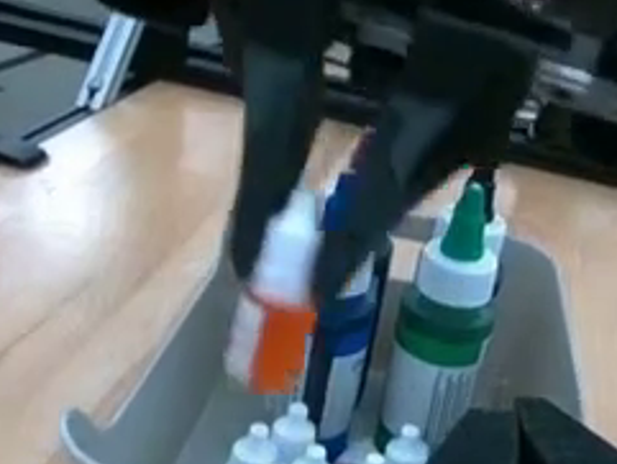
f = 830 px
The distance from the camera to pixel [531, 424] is 9.2cm.
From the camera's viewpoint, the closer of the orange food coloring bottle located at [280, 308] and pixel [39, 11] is the orange food coloring bottle located at [280, 308].
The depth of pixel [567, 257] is 54.0cm.
